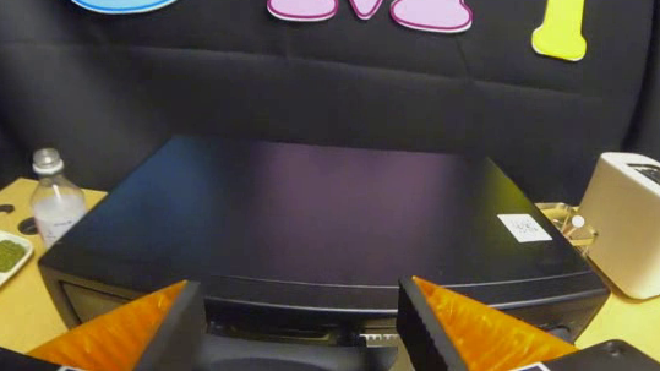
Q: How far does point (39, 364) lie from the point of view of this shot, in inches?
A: 3 in
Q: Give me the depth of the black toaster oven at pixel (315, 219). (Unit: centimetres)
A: 25 cm
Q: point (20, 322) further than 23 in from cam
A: no
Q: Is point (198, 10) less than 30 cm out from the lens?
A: no
